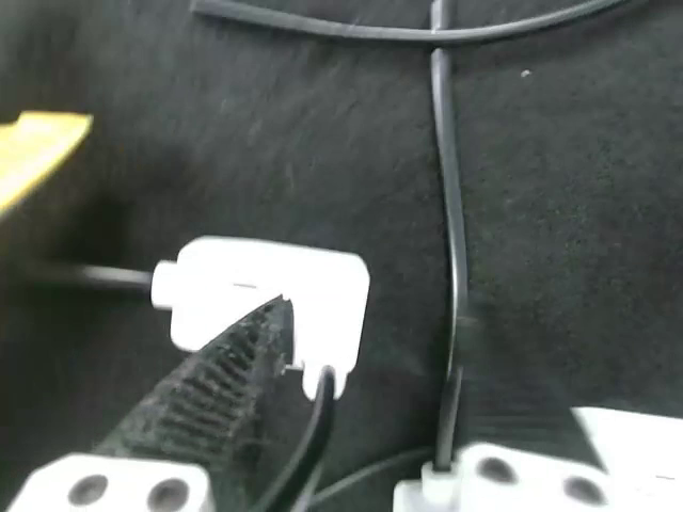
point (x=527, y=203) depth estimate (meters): 0.13
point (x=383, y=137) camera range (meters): 0.13
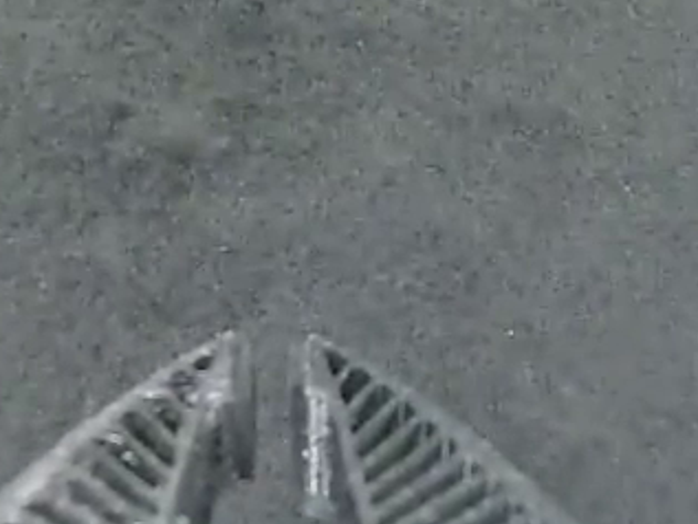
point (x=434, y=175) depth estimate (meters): 0.19
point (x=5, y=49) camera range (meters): 0.18
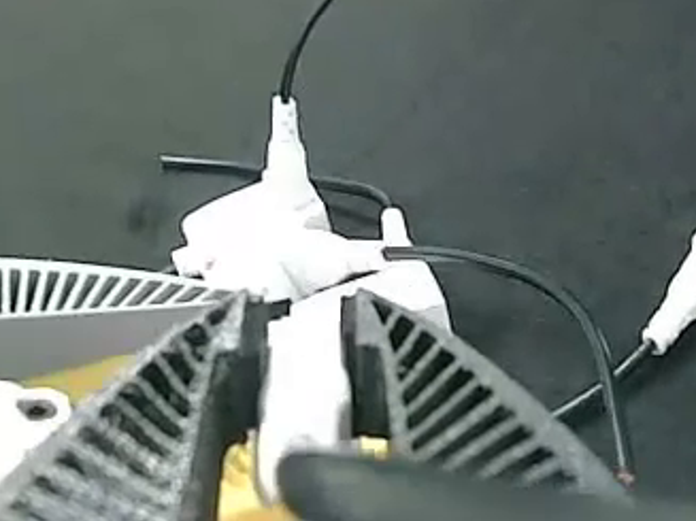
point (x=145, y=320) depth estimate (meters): 0.18
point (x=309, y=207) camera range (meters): 0.34
